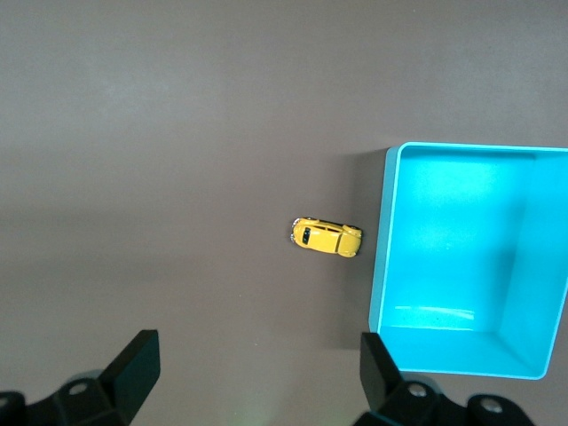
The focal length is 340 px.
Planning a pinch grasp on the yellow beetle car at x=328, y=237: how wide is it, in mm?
45 mm

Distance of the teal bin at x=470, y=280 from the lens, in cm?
55.6 cm

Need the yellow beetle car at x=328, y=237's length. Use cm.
10.5 cm

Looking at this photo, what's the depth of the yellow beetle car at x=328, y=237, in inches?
20.3 in

